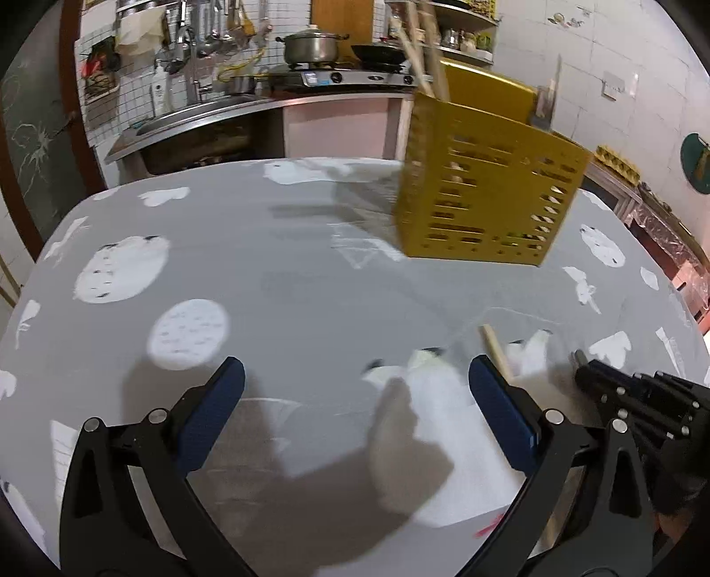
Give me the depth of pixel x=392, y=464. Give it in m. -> 0.117 m
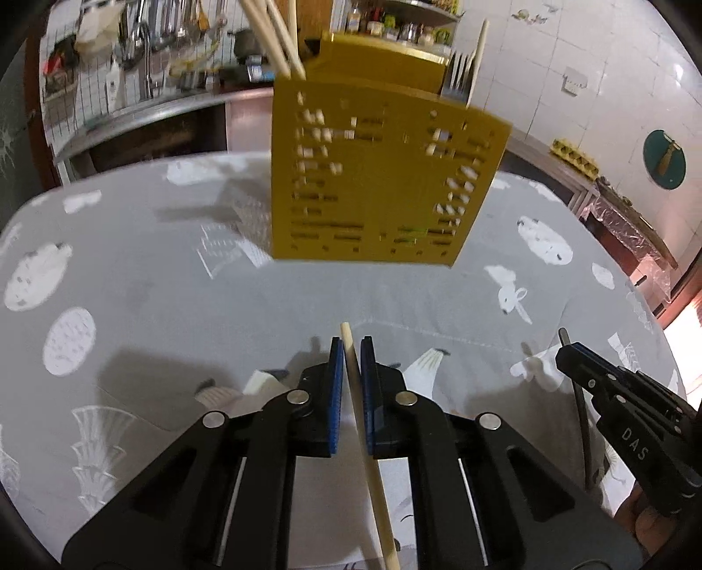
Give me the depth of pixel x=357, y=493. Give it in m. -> 0.098 m
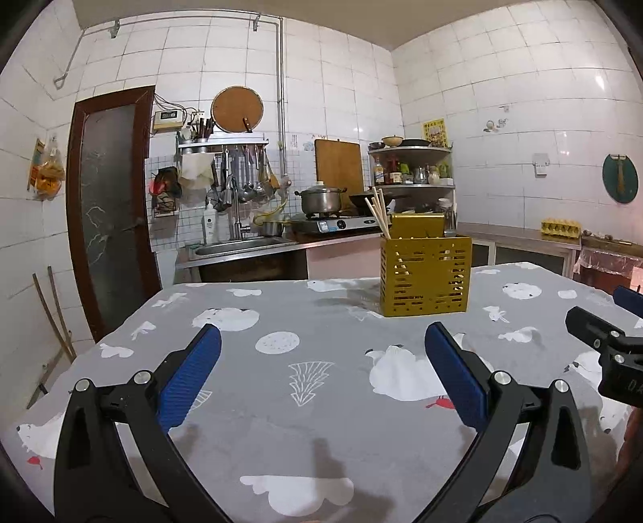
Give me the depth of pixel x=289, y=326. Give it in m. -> 0.376 m
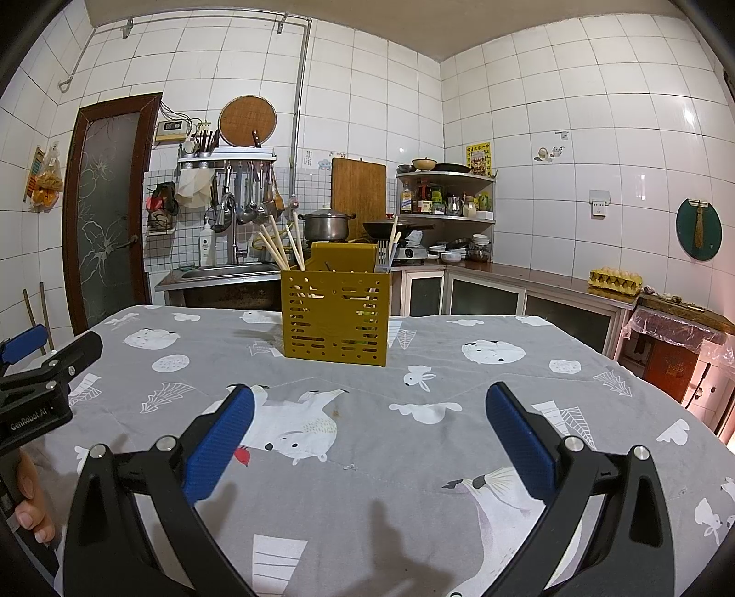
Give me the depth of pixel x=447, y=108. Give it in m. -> 2.064 m
